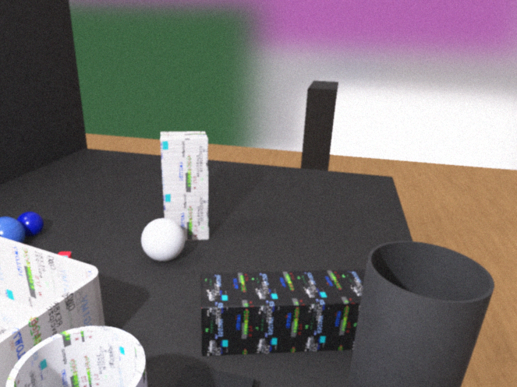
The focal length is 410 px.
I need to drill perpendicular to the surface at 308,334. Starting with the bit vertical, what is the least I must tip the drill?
90 deg.
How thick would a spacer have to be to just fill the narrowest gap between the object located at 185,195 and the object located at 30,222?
0.210 m.
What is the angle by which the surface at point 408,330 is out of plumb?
0 deg.
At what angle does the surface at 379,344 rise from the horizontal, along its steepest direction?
89 deg.
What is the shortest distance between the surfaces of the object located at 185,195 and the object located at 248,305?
0.213 m.
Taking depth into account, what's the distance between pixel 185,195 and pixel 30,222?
0.267 m.
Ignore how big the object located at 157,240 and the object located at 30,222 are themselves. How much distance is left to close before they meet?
0.198 m.
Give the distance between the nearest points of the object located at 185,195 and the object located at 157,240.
0.023 m.
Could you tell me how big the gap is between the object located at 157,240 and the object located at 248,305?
0.130 m.
